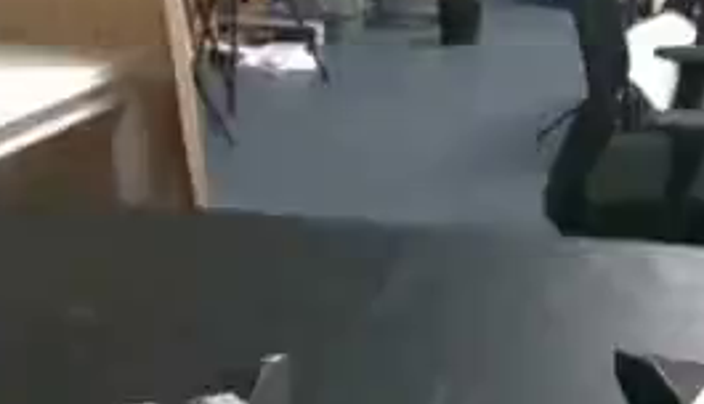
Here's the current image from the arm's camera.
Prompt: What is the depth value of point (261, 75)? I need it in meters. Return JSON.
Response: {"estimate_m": 4.798}

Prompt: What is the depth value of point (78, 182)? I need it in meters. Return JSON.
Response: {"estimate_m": 1.363}

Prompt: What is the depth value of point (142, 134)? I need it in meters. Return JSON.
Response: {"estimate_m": 1.357}

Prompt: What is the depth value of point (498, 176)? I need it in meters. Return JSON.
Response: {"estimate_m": 3.150}

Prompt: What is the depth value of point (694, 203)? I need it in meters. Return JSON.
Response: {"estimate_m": 1.508}

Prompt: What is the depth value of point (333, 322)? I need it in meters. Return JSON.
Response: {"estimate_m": 0.501}

